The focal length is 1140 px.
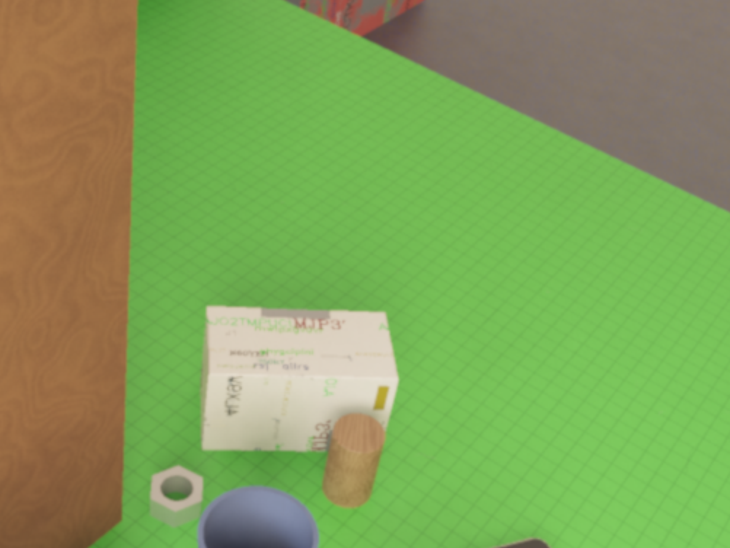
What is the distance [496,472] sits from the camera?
80.0cm

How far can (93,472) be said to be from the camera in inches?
25.96

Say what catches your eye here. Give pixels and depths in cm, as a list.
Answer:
- cylinder [353, 459]: 72.4 cm
- box [292, 376]: 73.7 cm
- nut [175, 484]: 73.8 cm

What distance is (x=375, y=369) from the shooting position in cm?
75.4

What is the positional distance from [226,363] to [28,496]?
0.17 m

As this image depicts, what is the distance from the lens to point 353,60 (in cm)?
121.1

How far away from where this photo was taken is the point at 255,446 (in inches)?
30.60

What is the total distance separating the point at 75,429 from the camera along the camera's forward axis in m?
0.62

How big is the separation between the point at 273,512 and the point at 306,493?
0.393 ft

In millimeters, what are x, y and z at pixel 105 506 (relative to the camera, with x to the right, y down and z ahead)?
(-158, 142, 691)

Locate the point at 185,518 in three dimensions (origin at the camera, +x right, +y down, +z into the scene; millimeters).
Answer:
(-114, 155, 721)

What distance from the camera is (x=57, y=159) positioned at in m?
0.50

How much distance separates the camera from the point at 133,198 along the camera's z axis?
97.2 centimetres
